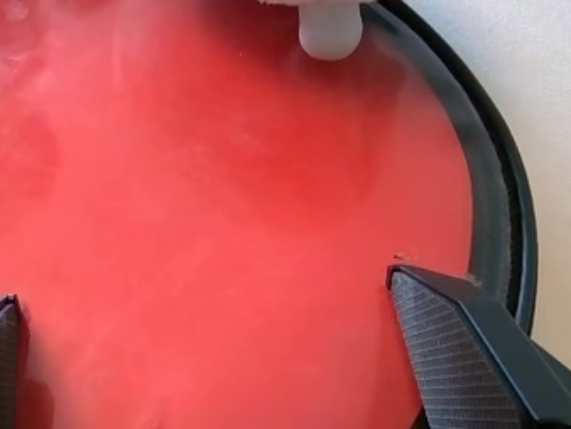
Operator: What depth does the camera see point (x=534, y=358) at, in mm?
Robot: 93 mm
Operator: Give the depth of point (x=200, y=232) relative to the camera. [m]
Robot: 0.139 m
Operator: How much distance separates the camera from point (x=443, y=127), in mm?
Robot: 178 mm
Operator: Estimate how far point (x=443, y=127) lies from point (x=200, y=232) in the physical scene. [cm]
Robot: 7.4 cm
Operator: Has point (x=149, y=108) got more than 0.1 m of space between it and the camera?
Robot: yes
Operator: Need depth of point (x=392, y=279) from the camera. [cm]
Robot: 13.8 cm
